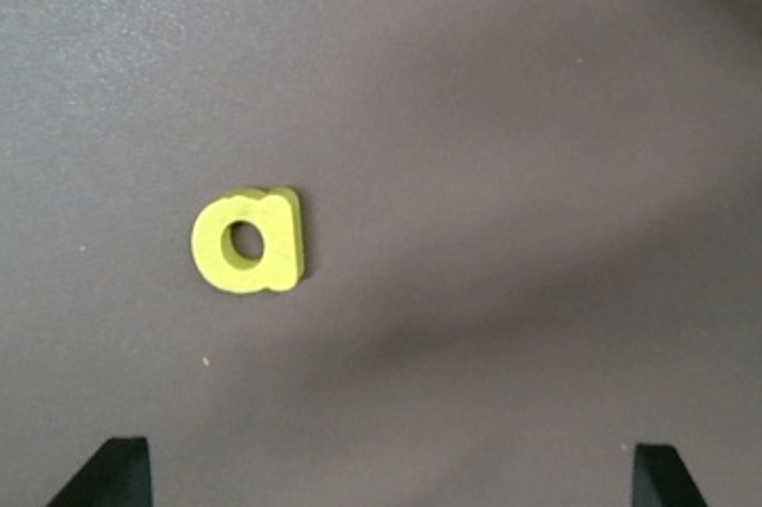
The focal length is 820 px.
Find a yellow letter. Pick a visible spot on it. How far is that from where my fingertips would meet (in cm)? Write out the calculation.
Where the fingertips would meet: at (399, 463), depth ~ 16.4 cm
Yellow letter: at (274, 213), depth ~ 19.5 cm
Ahead = object depth - fingertip depth = 19.5 - 16.4 = 3.1 cm
Right of the fingertips ~ -3.2 cm
Down from the fingertips ~ -4.8 cm
Distance = sqrt(ahead**2 + right**2 + down**2) = sqrt(3.1**2 + (-3.2)**2 + (-4.8)**2) = 6.5 cm
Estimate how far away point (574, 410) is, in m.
0.21
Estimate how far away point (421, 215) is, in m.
0.20
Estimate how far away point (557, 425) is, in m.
0.21
